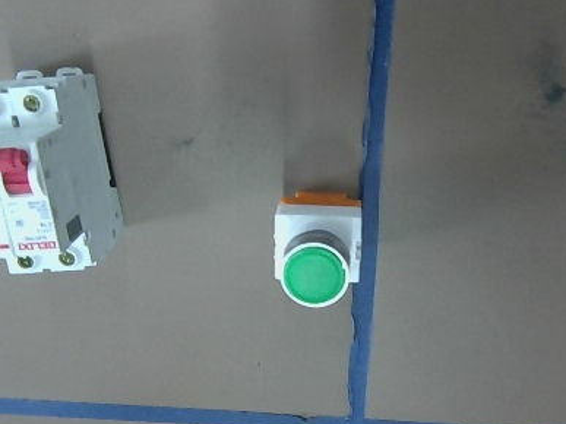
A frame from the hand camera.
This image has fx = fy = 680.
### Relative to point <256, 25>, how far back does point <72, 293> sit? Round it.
5 cm

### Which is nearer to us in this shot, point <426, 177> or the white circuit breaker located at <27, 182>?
the white circuit breaker located at <27, 182>

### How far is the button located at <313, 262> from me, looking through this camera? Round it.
26 cm

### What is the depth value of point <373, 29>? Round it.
29 cm

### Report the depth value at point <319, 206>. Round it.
29 cm

